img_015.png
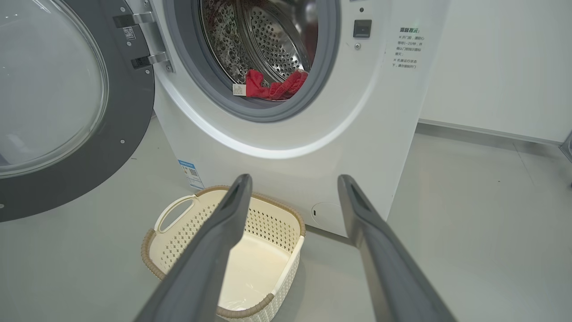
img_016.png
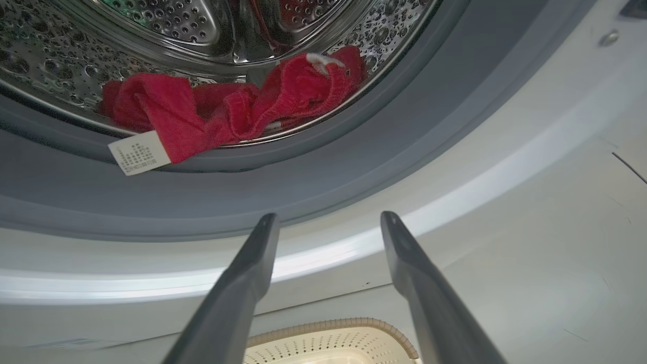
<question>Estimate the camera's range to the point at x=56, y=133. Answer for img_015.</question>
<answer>The point at x=56, y=133 sits 31.5cm from the camera.</answer>
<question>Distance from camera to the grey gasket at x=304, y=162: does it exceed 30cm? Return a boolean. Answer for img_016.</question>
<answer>False</answer>
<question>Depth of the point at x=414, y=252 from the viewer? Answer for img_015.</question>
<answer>The camera sees the point at x=414, y=252 at a depth of 49.1cm.</answer>
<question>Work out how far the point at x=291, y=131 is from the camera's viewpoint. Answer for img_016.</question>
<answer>The camera sees the point at x=291, y=131 at a depth of 16.8cm.</answer>
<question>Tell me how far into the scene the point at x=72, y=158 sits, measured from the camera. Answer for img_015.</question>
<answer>The camera sees the point at x=72, y=158 at a depth of 33.8cm.</answer>
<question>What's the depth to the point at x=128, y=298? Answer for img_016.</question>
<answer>The distance from the camera to the point at x=128, y=298 is 17.1cm.</answer>
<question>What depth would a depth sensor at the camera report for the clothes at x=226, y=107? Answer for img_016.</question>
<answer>The estimated depth of the clothes at x=226, y=107 from the camera is 16.1cm.</answer>
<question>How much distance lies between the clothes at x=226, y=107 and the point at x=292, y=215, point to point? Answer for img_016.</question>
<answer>distance from the clothes at x=226, y=107 to the point at x=292, y=215 is roughly 7.9cm</answer>
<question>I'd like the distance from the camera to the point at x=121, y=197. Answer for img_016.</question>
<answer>The depth of the point at x=121, y=197 is 12.8cm.</answer>
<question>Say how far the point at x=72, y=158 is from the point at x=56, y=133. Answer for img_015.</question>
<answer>The distance of the point at x=72, y=158 from the point at x=56, y=133 is about 4.3cm.</answer>
